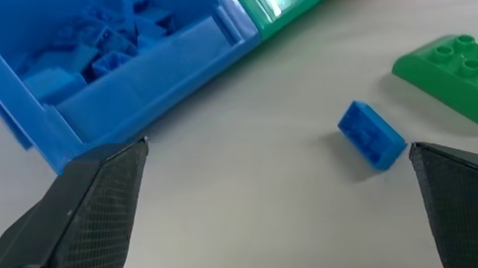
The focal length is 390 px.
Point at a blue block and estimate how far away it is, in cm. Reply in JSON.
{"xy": [372, 134], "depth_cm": 16.9}
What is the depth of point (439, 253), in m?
0.088
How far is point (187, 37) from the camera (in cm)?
18.8
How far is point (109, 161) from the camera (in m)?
0.077
